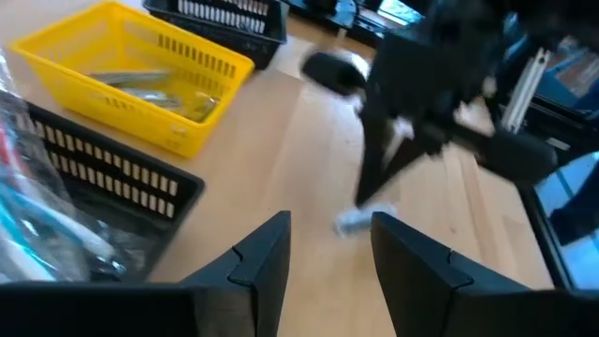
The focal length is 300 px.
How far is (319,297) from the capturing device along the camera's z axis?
235mm

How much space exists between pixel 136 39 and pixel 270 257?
1.056ft

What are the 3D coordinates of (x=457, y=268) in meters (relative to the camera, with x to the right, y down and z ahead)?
(0.033, 0.021, 0.064)

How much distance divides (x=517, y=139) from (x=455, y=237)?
0.540 ft

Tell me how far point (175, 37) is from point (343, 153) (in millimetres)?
211

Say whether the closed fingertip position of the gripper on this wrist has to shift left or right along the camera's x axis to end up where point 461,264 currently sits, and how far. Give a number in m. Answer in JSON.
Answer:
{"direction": "right", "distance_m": 0.025}

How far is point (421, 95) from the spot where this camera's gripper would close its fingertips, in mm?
105

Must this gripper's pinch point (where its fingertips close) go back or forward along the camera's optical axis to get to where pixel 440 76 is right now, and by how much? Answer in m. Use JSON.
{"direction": "forward", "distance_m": 0.054}

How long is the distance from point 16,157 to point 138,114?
80 millimetres

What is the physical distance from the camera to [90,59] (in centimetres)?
27.9

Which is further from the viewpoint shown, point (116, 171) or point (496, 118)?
point (496, 118)

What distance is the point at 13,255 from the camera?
14.0 centimetres

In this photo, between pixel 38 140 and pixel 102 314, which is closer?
pixel 102 314

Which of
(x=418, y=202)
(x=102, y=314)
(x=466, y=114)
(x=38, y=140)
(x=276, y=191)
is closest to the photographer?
(x=102, y=314)

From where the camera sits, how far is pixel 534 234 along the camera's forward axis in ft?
1.231

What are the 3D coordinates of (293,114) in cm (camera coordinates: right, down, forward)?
(-1.1, -6.7, 36.0)

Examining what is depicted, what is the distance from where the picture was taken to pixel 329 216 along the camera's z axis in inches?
11.24

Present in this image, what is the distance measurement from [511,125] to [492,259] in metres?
0.292

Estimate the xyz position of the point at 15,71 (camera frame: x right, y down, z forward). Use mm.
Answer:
(-259, -90, 272)

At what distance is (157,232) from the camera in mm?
223

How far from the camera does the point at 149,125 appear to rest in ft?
0.801

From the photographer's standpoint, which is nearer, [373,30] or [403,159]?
[403,159]

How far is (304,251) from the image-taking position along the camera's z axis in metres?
0.255

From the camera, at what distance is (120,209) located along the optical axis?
0.224 metres

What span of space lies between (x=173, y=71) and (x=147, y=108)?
0.111 m

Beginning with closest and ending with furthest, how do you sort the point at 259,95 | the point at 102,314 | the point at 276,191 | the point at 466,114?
the point at 102,314 → the point at 276,191 → the point at 259,95 → the point at 466,114

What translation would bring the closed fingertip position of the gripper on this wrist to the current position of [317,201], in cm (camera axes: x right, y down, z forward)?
(0.5, 1.0, 18.2)
